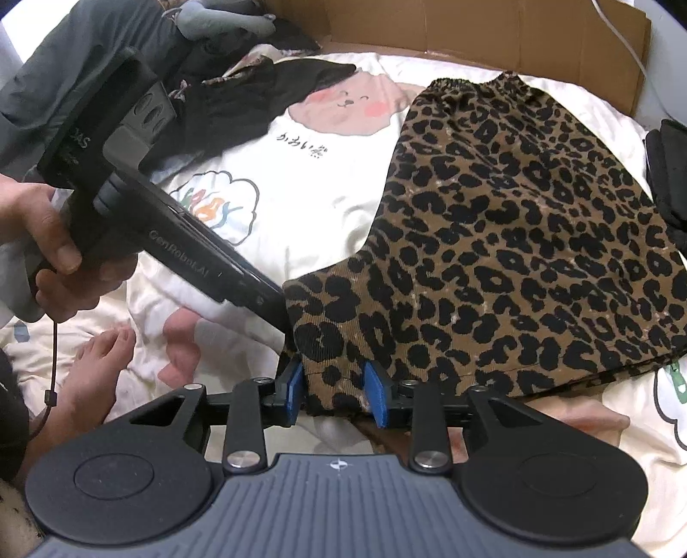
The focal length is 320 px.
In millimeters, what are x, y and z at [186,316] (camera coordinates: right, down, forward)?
(-136, 22, 263)

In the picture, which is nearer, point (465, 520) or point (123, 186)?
point (465, 520)

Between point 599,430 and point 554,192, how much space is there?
21.9 centimetres

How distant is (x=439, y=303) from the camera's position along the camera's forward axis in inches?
8.53

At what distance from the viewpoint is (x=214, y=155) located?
43.2cm

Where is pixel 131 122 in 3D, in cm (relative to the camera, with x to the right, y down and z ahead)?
(-11.8, -9.6, 13.4)

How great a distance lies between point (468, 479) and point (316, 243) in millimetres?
265

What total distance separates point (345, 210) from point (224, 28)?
0.656 m

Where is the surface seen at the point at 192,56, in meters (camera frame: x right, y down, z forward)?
(-0.347, -0.554, 0.542)

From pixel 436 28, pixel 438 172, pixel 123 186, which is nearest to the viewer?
pixel 123 186

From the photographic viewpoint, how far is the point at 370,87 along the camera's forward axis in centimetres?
43.1

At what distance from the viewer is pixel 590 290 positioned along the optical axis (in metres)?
0.195

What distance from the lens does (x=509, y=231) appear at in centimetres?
23.9

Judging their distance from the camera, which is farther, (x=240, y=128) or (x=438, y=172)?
(x=240, y=128)

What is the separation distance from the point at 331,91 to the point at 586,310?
0.476 m

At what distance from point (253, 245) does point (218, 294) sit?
0.155 meters

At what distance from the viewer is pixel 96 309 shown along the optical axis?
32.1 cm

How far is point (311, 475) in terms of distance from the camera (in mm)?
54

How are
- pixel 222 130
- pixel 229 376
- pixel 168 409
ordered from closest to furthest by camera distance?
1. pixel 168 409
2. pixel 229 376
3. pixel 222 130

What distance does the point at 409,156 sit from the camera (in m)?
0.288

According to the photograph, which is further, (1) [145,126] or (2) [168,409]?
(1) [145,126]

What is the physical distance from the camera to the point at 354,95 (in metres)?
0.432

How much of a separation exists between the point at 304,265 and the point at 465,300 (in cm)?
14.3
